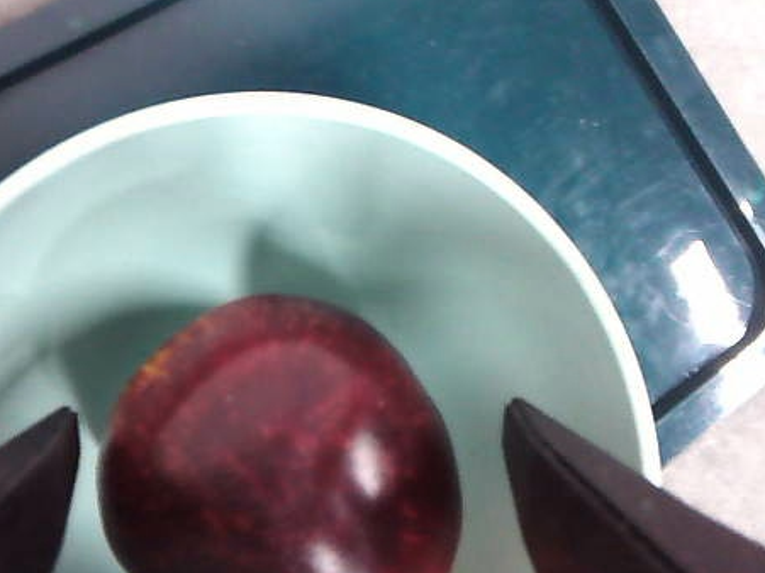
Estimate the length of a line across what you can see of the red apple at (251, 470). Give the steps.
Real span ≈ 5.1 cm
Opposite edges: (100, 470), (455, 470)
Span in pixels = 455 - 100 = 355 px
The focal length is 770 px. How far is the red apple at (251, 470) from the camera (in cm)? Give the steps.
Distance = focal length · real span / span in pixels = 770 · 5.1 / 355 = 11.1 cm
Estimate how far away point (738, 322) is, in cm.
19.6
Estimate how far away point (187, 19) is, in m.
0.178
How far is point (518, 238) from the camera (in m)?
0.132
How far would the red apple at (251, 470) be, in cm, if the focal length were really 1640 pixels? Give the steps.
Distance = focal length · real span / span in pixels = 1640 · 5.1 / 355 = 23.6 cm
